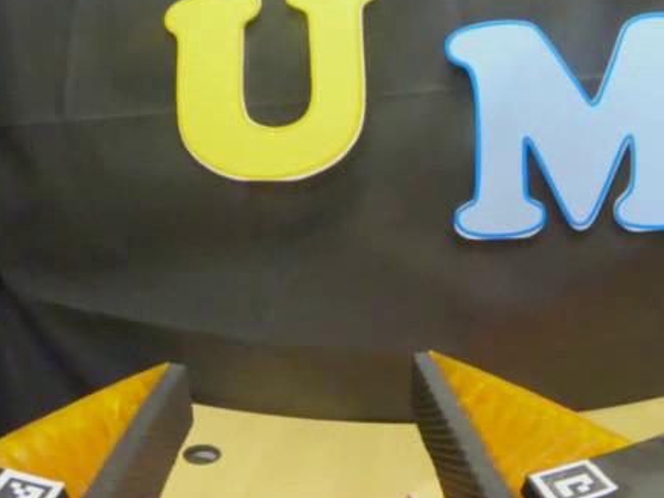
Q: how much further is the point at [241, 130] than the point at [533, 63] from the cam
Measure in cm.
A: 12.7 cm
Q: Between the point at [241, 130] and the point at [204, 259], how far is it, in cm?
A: 23.5 cm
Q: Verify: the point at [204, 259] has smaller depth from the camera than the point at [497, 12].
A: no
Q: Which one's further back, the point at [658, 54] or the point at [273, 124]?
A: the point at [273, 124]
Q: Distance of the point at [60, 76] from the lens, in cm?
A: 72.6 cm
